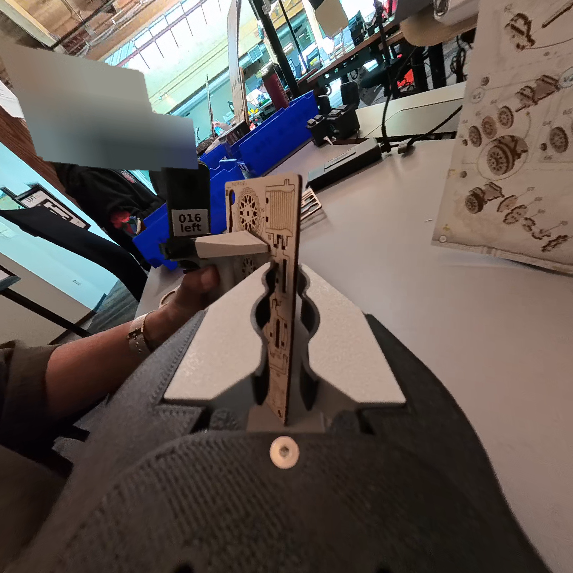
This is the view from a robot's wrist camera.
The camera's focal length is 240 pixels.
Need depth of the thin laser-cut wooden parts sheet at (279, 214) from the camera. [millimetres]
Answer: The thin laser-cut wooden parts sheet at (279, 214) sits 139 millimeters from the camera.
Which is at less depth: pixel (528, 443) or the grey table at (434, 310)?
Answer: Of the grey table at (434, 310) and pixel (528, 443), the one nearer the lens is pixel (528, 443).
distance from camera to pixel (273, 214), in millimetres?
Answer: Relative to the camera, pixel (273, 214) sits at a depth of 143 millimeters.
